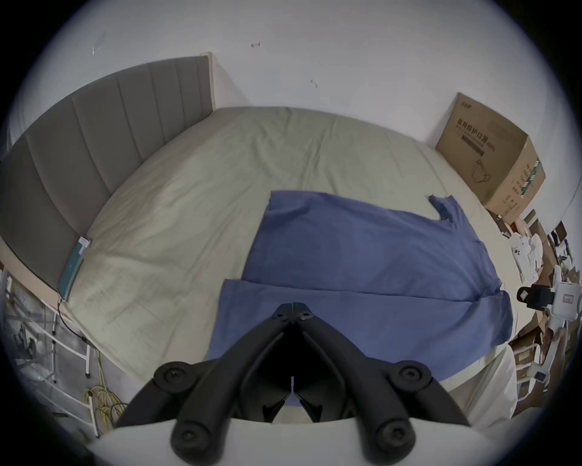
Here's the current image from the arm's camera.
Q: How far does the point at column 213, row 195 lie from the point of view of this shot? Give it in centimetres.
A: Depth: 32 cm.
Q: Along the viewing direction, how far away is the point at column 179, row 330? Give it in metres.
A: Its depth is about 0.16 m.
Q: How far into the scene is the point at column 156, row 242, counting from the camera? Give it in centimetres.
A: Close to 24 cm.
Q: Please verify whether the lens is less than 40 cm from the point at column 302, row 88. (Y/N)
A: N
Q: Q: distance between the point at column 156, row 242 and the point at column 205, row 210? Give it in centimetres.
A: I get 11 cm.
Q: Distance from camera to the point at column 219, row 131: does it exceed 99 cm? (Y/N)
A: N
